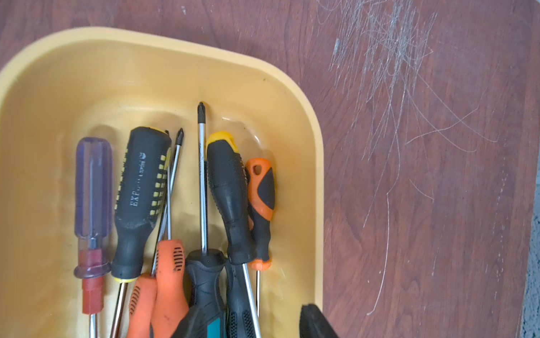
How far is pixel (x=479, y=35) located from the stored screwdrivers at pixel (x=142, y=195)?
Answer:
43.8 cm
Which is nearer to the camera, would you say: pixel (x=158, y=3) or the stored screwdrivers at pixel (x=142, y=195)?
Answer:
the stored screwdrivers at pixel (x=142, y=195)
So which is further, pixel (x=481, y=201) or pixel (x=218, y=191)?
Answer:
pixel (x=481, y=201)
